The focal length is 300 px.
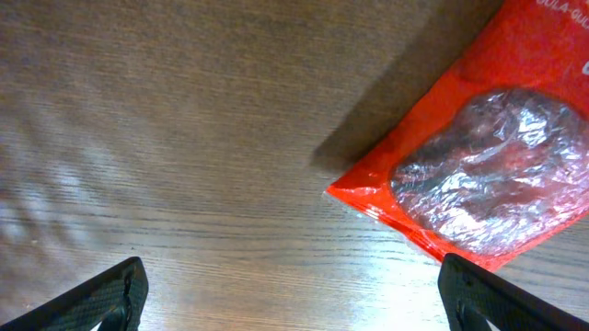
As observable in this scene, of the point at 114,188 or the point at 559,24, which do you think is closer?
the point at 559,24

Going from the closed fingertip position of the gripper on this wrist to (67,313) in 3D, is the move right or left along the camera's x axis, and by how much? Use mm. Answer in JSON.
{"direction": "left", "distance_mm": 48}

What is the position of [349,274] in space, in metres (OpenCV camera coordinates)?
(0.037, 0.074, 0.203)

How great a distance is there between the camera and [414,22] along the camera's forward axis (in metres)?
0.138

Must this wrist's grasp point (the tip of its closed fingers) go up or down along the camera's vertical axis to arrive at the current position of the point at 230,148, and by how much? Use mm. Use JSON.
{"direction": "up", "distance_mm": 43}

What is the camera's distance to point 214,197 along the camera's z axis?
0.584ft

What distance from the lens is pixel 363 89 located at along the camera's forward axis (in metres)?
0.151

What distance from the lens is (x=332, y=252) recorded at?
0.640 feet

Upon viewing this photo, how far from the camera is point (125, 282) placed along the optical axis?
0.083m

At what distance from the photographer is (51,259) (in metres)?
0.199

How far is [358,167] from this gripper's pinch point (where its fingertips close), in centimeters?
8.3

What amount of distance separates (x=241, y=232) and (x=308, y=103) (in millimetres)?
91

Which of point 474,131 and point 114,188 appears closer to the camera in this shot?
point 474,131

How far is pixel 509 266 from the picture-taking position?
200 mm

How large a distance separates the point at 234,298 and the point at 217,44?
0.169 meters

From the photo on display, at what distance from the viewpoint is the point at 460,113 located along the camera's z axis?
5.42 inches

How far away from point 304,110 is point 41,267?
0.208m

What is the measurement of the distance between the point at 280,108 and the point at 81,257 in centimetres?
16.9

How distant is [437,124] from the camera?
0.143 m

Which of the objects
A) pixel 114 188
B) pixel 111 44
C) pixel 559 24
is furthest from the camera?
pixel 114 188

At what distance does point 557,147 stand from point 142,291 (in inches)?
6.79

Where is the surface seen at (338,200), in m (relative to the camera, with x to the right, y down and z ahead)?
(0.026, 0.021, 0.178)

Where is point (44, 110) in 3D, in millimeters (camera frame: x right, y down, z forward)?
(-133, -29, 156)

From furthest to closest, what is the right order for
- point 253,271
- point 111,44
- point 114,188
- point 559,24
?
point 253,271 → point 114,188 → point 111,44 → point 559,24

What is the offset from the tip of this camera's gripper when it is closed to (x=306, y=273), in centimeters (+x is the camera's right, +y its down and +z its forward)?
(0.8, 3.9, 10.7)

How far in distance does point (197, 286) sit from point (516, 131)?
20.9 cm
